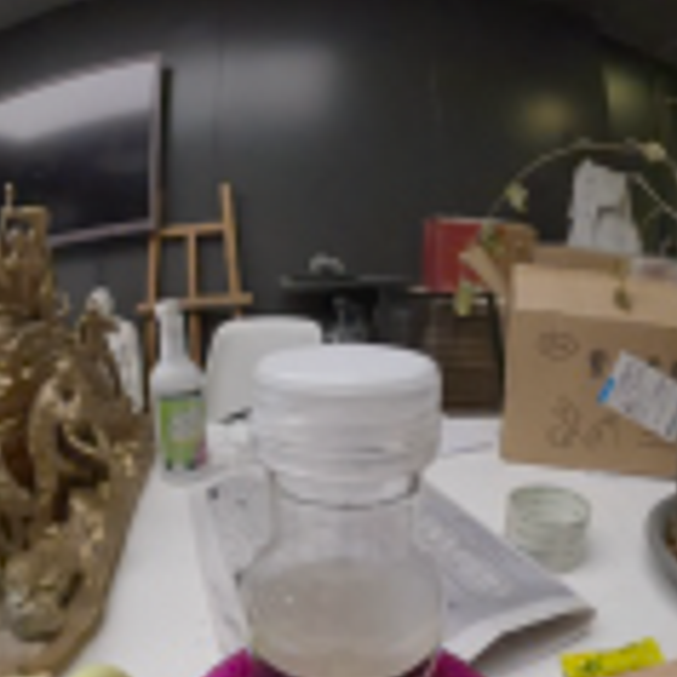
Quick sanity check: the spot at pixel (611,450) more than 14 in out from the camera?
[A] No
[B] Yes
B
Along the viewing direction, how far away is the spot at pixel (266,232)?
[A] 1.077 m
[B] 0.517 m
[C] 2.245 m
C
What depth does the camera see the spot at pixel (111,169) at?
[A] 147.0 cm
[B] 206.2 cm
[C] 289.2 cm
B
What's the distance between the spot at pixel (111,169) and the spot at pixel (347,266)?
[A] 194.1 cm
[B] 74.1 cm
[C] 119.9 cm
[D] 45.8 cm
C
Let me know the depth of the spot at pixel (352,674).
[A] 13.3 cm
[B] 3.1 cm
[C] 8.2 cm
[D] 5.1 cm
C
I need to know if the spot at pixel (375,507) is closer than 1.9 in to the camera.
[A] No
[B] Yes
A
